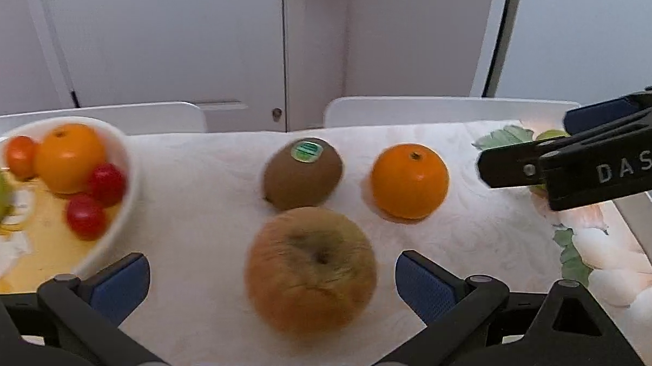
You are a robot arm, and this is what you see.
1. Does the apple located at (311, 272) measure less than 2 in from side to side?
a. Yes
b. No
b.
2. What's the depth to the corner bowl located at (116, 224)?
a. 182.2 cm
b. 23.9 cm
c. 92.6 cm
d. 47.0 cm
b.
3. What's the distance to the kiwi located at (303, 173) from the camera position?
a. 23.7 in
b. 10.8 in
b.
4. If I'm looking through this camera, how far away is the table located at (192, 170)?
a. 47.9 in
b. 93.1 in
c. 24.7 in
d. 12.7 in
d.
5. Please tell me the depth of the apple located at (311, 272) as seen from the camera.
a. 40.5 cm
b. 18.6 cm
b.
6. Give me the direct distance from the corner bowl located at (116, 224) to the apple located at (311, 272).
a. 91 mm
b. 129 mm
b.
